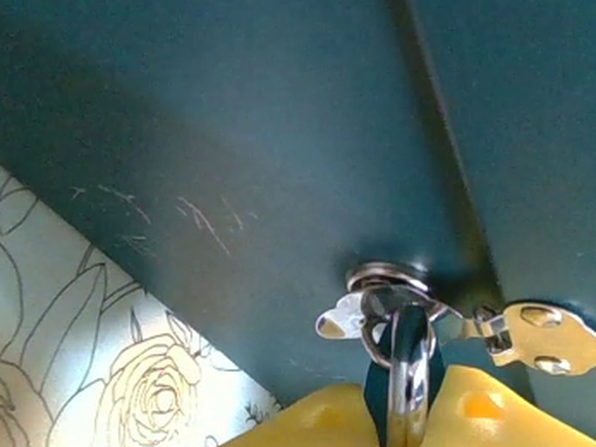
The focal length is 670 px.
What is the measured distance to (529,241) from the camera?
7.1cm

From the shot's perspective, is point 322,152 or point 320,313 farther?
point 320,313

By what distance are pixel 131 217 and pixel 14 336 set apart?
0.068 feet

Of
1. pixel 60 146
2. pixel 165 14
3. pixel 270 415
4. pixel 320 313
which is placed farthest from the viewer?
pixel 270 415

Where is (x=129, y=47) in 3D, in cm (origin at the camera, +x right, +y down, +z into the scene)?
(-1.5, -1.6, 6.2)

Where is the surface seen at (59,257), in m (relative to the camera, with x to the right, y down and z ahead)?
(-0.033, 0.004, 0.098)

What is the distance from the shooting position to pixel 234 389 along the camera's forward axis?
0.458ft

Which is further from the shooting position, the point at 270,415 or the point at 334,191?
the point at 270,415

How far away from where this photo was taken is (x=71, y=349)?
0.331 ft

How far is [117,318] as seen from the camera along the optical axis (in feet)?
0.357

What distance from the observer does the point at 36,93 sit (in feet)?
0.239

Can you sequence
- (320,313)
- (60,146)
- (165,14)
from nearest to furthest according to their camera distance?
(165,14)
(60,146)
(320,313)

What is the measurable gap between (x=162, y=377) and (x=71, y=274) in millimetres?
28

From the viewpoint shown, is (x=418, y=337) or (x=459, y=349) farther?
(x=459, y=349)

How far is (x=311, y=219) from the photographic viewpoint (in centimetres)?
8.0

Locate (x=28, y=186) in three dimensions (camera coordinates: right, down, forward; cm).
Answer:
(-3.5, -0.5, 9.2)

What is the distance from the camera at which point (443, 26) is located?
0.160 feet

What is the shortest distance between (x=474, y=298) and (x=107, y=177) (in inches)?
1.92

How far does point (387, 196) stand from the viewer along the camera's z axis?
0.236 ft

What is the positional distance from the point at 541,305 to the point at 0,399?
0.069 metres

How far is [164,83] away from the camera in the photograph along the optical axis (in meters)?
0.066

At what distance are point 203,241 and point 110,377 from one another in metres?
0.030
